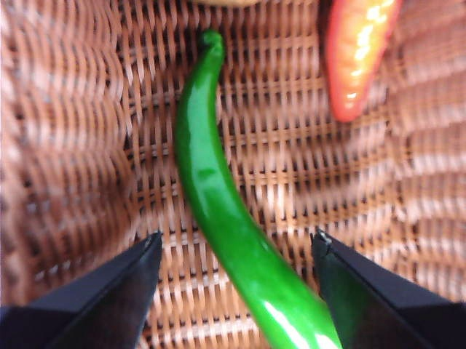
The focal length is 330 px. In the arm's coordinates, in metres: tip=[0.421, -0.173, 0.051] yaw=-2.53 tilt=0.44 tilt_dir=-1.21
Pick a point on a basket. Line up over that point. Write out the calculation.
Basket: at (73, 145)
Going straight down, the gripper lands at: (238, 241)
Gap right in the picture ≈ -0.061 m
Gap up in the picture ≈ 0.038 m
Picture right, in the arm's axes = (cos(yaw), sin(yaw)) = (cos(-2.53), sin(-2.53)) = (-0.819, -0.574)
Picture up, in the arm's axes = (-sin(yaw), cos(yaw)) = (0.574, -0.819)
Move = gap right × picture right + gap up × picture up = -0.061 × (-0.819, -0.574) + 0.038 × (0.574, -0.819) = (0.072, 0.004) m
Goal = tip + move = (0.421, -0.173) + (0.072, 0.004) = (0.493, -0.169) m
Length of the move = √(0.072² + 0.004²) = 0.072 m
Lined up before the move (within 0.02 m)? 0.072 ≥ 0.02, so no
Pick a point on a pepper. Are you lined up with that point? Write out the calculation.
Pepper: at (219, 197)
Going straight down, the gripper lands at: (238, 241)
Gap right in the picture ≈ -0.008 m
Gap up in the picture ≈ 0.019 m
Picture right, in the arm's axes = (cos(yaw), sin(yaw)) = (cos(-2.53), sin(-2.53)) = (-0.819, -0.574)
Picture up, in the arm's axes = (-sin(yaw), cos(yaw)) = (0.574, -0.819)
Move = gap right × picture right + gap up × picture up = -0.008 × (-0.819, -0.574) + 0.019 × (0.574, -0.819) = (0.017, -0.011) m
Goal = tip + move = (0.421, -0.173) + (0.017, -0.011) = (0.438, -0.184) m
Length of the move = √(0.017² + (-0.011)²) = 0.02025 m
Lined up (within 0.02 m)? 0.02025 ≥ 0.02, so no
